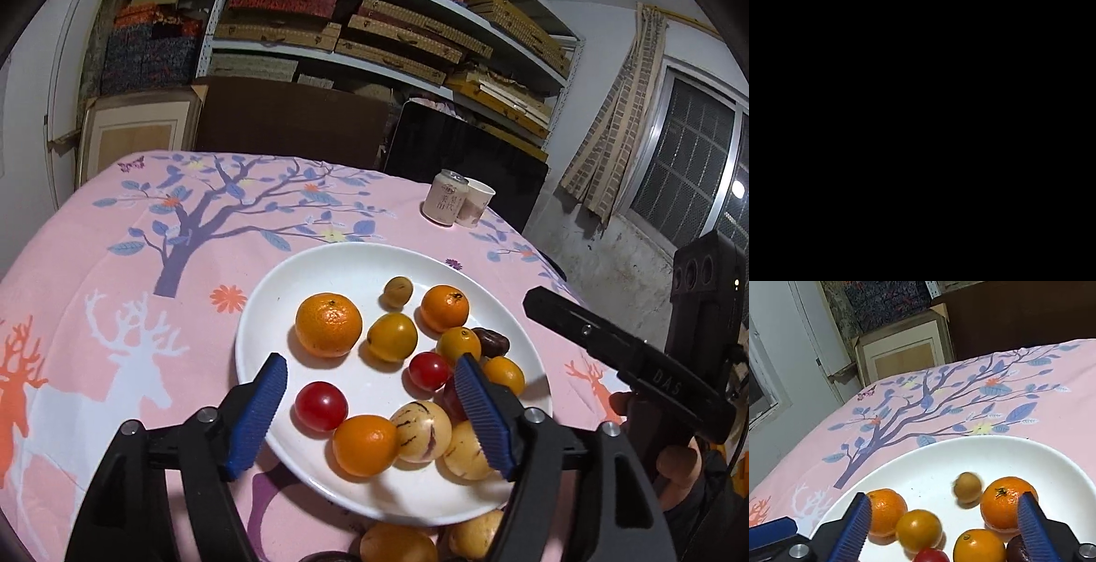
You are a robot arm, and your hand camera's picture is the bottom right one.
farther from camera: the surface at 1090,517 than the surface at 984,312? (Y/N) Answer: N
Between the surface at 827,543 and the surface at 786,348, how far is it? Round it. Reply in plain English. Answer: Straight-line distance, the surface at 786,348 to the surface at 827,543: 1.5 meters.
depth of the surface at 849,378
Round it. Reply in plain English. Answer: The surface at 849,378 sits 1.7 meters from the camera.
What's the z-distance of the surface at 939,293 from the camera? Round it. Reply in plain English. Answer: In this image, the depth of the surface at 939,293 is roughly 1.3 meters.
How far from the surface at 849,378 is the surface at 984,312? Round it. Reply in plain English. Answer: A string stretched from the surface at 984,312 to the surface at 849,378 would measure 0.9 meters.
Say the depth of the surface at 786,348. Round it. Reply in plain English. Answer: The z-distance from the camera to the surface at 786,348 is 1.4 meters.
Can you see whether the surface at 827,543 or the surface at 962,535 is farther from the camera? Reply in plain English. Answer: Checking the surface at 827,543 against the surface at 962,535, the farther from the camera turns out to be the surface at 962,535.
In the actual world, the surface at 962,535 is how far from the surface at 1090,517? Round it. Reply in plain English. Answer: Measured point to point, the surface at 962,535 and the surface at 1090,517 are 0.1 meters apart.
